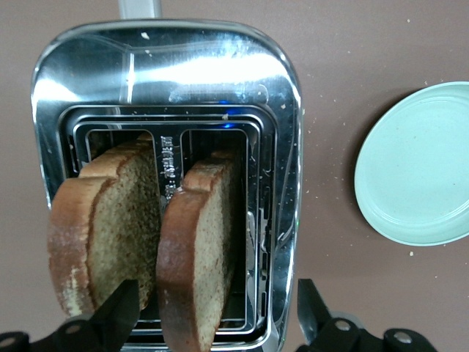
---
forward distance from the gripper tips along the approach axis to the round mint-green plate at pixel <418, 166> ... 18.7 centimeters.
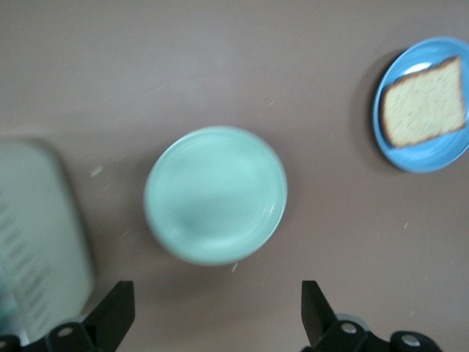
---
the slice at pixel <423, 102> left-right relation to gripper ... Right.
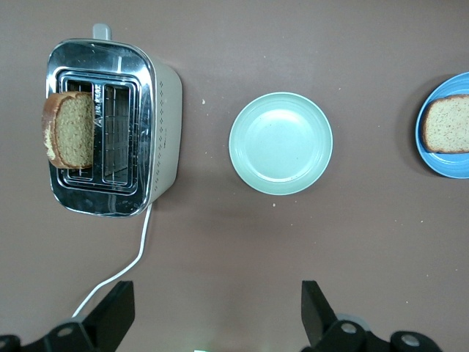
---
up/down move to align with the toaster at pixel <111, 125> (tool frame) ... 11.9 centimeters up.
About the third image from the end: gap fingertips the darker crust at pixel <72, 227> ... 8.5 centimeters.
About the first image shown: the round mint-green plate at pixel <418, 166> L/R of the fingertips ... Right.
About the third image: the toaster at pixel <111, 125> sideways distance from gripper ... 17.3 centimeters to the left.
